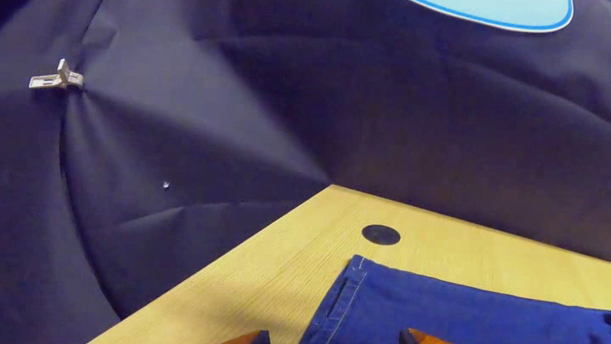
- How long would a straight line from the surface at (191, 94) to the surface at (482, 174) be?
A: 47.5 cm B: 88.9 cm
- A
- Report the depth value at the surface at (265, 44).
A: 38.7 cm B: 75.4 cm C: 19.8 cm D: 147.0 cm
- A
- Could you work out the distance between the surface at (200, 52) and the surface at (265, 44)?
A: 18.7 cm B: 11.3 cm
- B
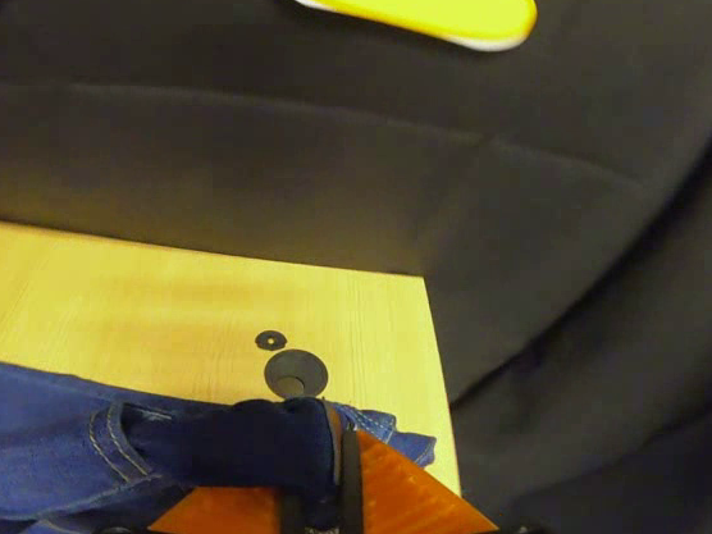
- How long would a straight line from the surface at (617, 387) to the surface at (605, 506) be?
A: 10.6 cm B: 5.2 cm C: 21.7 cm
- C
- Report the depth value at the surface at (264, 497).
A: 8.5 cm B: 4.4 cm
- A
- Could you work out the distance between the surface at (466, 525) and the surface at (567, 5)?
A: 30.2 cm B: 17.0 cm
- A
